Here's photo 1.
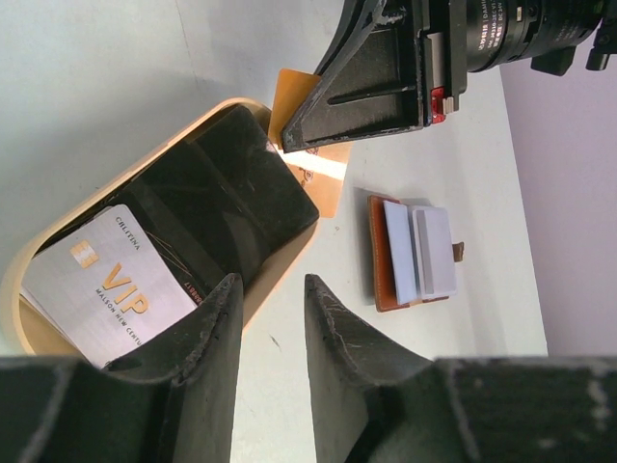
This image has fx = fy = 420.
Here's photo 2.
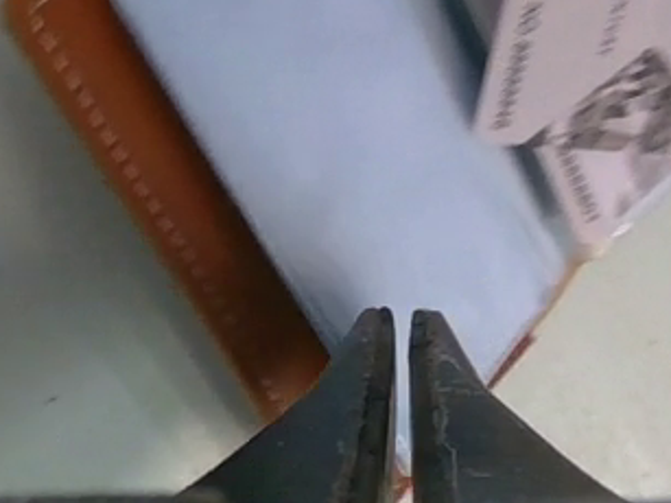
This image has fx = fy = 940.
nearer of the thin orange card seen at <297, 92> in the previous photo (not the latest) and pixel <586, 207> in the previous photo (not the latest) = thin orange card seen at <297, 92> in the previous photo (not the latest)
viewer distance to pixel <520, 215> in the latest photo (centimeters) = 18.0
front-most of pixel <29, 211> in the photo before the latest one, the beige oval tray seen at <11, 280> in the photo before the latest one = beige oval tray seen at <11, 280> in the photo before the latest one
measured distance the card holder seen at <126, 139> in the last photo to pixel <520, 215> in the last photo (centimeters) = 8.1
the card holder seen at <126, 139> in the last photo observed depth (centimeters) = 13.3
